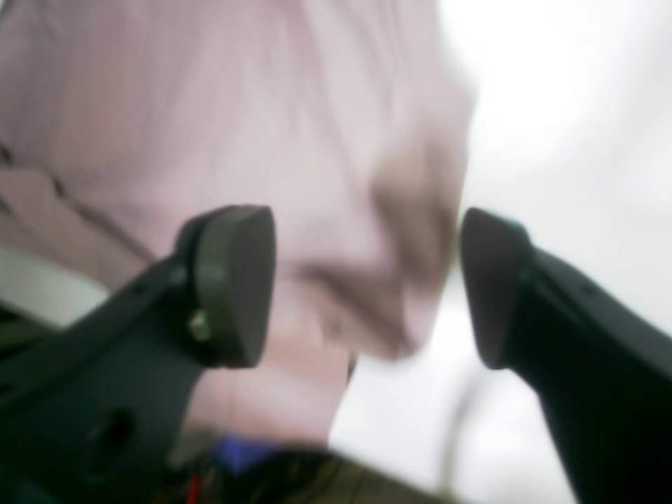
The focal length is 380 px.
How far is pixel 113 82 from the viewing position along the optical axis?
1.108 ft

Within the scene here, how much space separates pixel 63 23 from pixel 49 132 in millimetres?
106

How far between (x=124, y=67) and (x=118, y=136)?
5.7cm

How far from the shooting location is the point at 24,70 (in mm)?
442

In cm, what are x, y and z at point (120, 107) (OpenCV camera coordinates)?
(-17.6, -11.9, 33.0)

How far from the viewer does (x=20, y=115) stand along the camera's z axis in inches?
17.62

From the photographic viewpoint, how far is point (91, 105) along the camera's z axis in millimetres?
358

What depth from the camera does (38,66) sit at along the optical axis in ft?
1.385

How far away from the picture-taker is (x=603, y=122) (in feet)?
0.490

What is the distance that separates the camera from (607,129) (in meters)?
0.149

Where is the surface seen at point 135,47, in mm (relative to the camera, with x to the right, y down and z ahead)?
(-159, -163, 319)

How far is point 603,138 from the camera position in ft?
0.491

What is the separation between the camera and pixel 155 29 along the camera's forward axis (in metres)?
0.304

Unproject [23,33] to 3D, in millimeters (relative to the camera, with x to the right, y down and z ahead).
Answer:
(-342, -239, 443)
